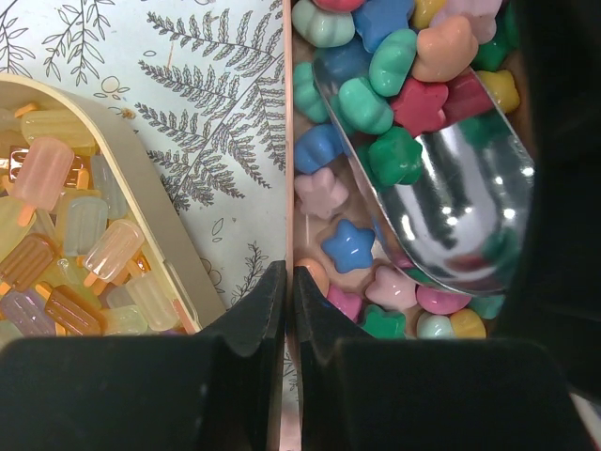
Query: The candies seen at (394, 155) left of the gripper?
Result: nope
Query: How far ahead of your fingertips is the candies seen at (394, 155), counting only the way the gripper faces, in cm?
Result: approx. 2.5 cm
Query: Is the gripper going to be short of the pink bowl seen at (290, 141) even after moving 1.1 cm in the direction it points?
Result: yep
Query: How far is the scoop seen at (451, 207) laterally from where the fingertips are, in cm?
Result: 6.1 cm to the right
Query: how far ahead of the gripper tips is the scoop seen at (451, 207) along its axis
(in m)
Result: approx. 0.014 m
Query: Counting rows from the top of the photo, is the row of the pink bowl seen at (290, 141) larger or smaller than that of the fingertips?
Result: smaller
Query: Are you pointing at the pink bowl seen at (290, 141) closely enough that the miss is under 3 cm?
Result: nope
